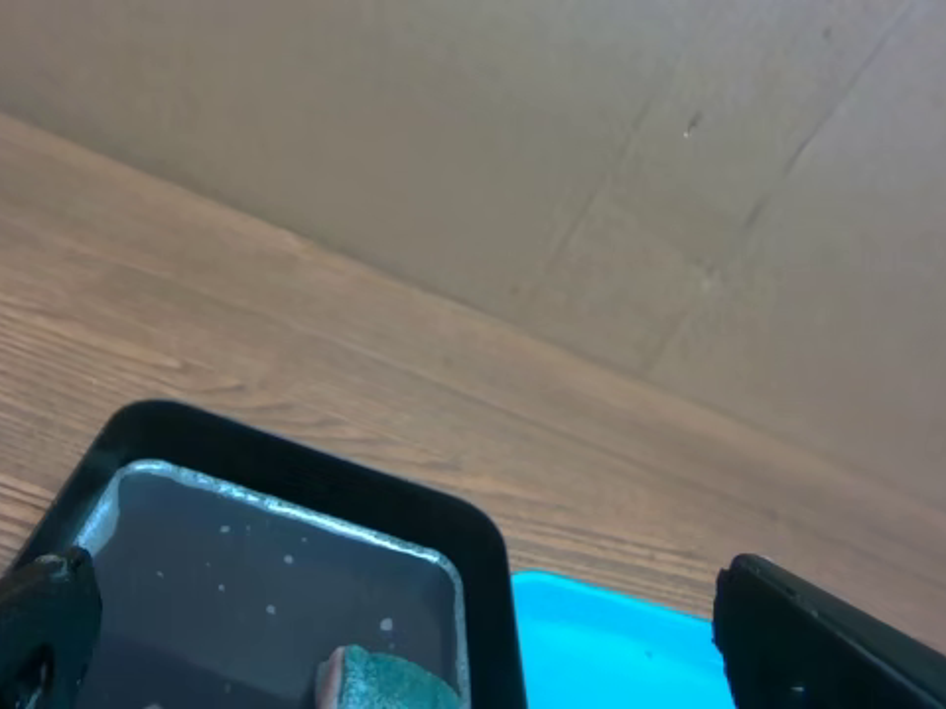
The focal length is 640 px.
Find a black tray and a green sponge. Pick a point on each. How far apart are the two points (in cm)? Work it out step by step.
Black tray: at (225, 621), depth ≈ 25.1 cm
Green sponge: at (365, 680), depth ≈ 22.8 cm
Difference in the image plane ≈ 5.8 cm
Depth difference = 25.1 − 22.8 = 2.3 cm
Straight-line distance = √(difference in the image plane² + depth difference²) = √(5.8² + 2.3²) = 6.2 cm
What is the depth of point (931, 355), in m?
0.64
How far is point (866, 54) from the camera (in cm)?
51.6
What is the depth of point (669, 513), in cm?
47.0
